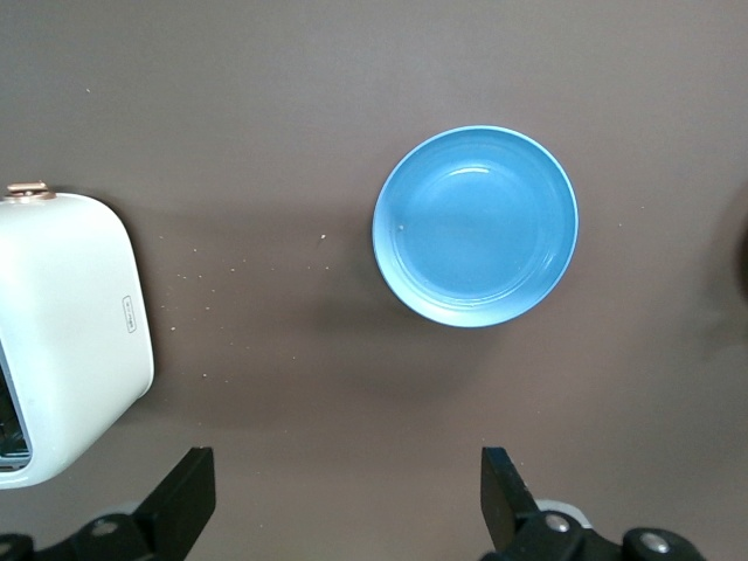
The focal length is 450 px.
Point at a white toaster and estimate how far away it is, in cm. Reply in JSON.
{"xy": [76, 353], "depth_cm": 37.2}
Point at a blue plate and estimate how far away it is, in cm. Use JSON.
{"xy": [476, 219], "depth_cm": 45.5}
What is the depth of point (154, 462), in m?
0.557
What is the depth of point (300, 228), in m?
0.465
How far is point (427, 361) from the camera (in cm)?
51.1
